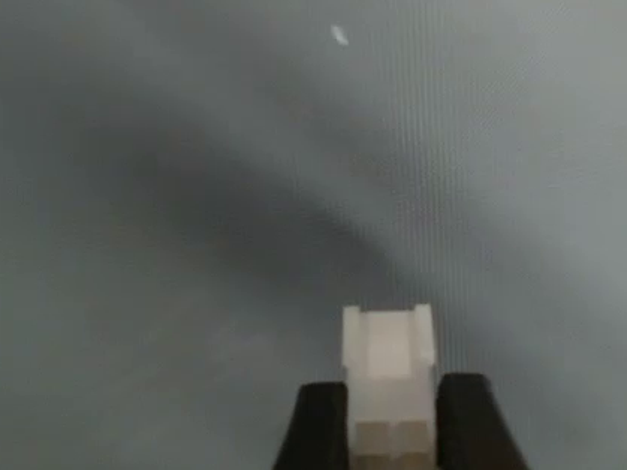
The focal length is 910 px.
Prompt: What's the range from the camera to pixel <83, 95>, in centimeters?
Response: 14.8 cm

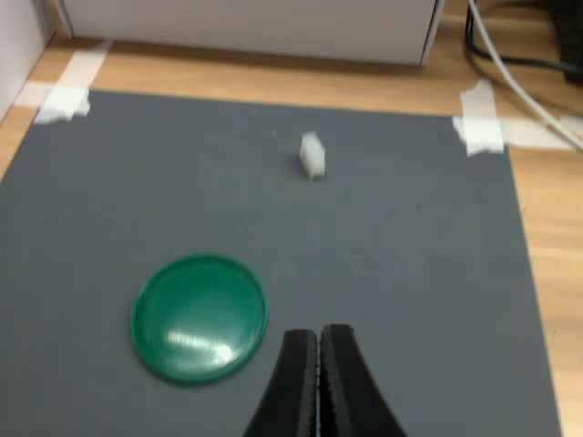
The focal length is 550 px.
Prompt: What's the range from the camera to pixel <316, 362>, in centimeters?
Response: 15.5 cm

